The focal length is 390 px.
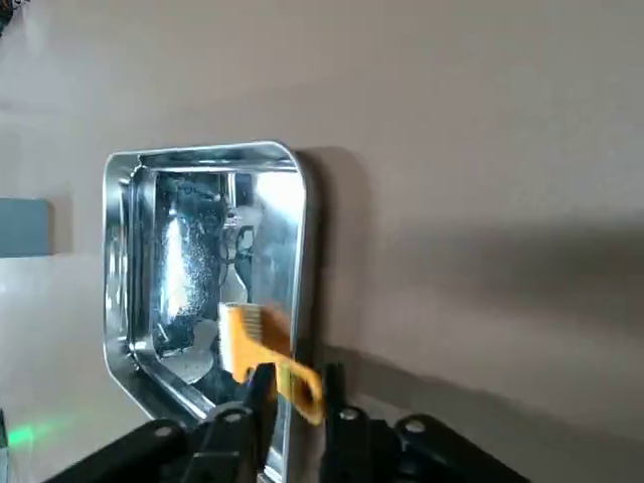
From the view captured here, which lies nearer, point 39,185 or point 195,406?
point 195,406

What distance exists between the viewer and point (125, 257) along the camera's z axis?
361 millimetres

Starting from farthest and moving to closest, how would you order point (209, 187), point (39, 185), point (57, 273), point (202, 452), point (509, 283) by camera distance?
point (39, 185) → point (57, 273) → point (209, 187) → point (509, 283) → point (202, 452)

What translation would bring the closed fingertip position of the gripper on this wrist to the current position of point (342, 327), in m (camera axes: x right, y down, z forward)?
(0.018, -0.013, 0.036)

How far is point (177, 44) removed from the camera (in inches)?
11.89

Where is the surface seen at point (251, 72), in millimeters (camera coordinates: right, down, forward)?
(-44, -104, 238)

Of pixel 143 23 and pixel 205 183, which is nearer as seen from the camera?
pixel 205 183

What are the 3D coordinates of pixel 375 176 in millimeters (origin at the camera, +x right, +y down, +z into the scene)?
(24, -30, 175)

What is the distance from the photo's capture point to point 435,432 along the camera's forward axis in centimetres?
9.9

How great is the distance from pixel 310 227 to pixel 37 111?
694 mm

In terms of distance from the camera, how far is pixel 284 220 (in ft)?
0.705

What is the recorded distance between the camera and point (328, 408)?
0.115m

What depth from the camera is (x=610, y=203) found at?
0.380 feet

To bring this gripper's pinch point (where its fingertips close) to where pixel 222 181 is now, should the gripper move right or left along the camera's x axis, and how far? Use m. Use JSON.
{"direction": "left", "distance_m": 0.058}

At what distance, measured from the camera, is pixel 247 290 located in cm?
24.2

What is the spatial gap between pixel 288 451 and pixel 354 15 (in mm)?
211

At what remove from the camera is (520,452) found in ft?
0.444

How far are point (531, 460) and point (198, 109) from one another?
0.917ft

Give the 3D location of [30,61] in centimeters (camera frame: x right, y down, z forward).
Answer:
(-50.8, -31.5, 67.3)

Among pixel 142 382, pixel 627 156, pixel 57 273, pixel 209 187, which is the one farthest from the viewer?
pixel 57 273

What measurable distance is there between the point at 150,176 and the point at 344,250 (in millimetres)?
226

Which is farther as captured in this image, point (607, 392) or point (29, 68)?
point (29, 68)

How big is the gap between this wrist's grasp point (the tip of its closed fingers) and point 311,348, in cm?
4.8

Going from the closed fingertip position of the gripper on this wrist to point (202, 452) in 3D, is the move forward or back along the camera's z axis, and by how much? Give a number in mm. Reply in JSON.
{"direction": "back", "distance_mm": 68}

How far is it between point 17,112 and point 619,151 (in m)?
0.979

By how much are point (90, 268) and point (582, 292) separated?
0.508m

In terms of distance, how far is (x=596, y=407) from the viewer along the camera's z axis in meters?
0.120
